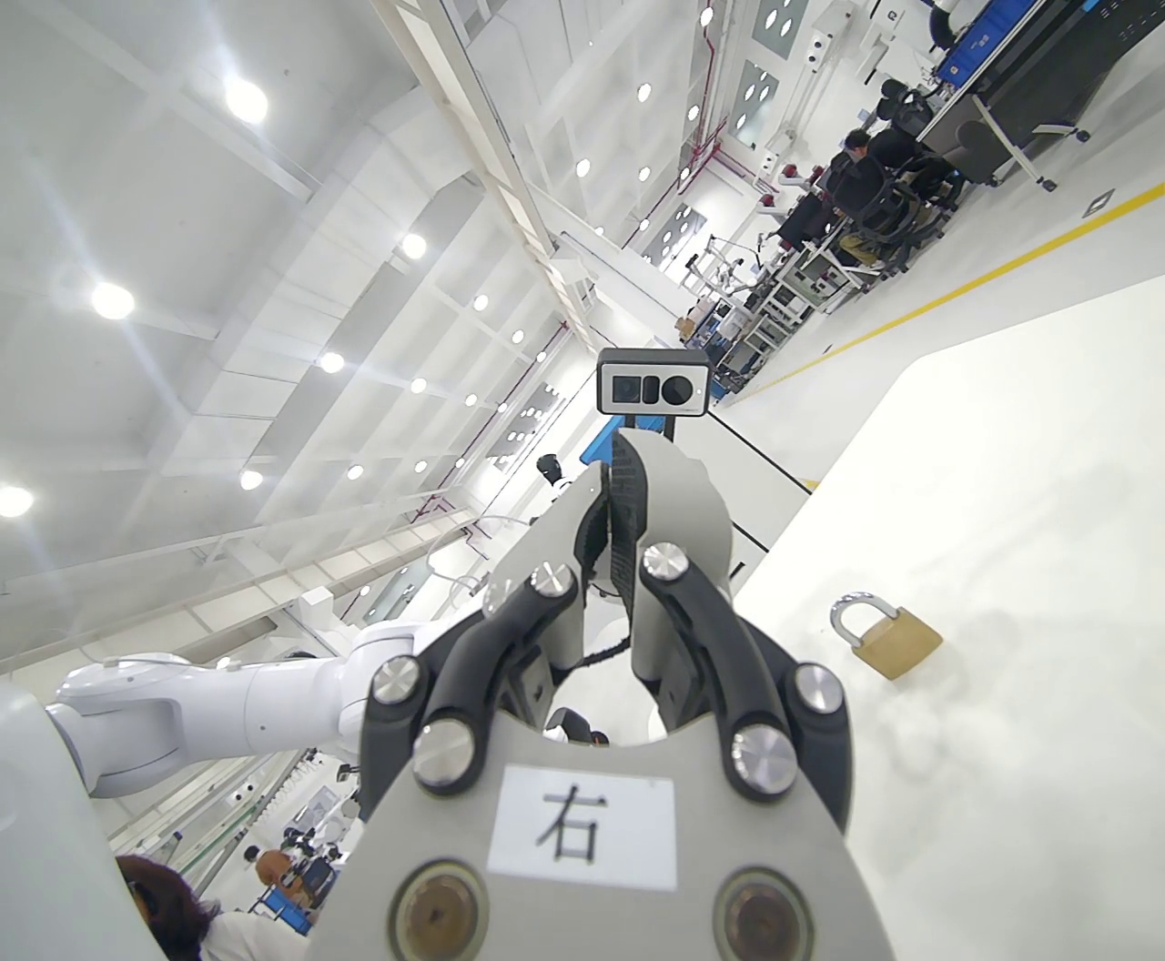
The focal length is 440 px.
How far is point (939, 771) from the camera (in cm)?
21.0
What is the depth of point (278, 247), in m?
2.84
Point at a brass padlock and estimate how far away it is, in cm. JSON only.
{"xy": [899, 642], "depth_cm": 26.8}
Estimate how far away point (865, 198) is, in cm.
366.4
